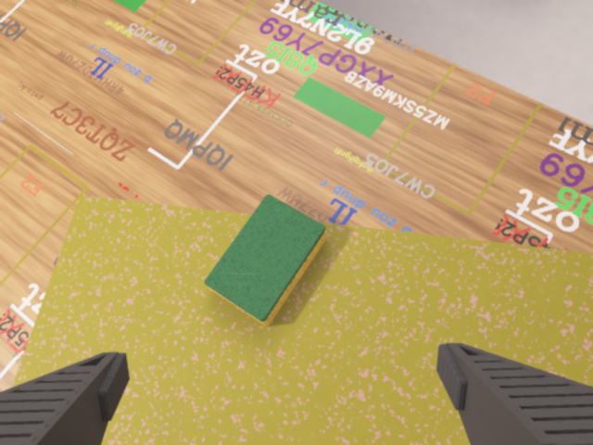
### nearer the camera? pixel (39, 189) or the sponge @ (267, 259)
sponge @ (267, 259)

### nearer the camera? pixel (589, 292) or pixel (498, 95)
pixel (589, 292)

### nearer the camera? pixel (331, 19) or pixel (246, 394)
pixel (246, 394)

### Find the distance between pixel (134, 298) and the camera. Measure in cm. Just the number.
45.8

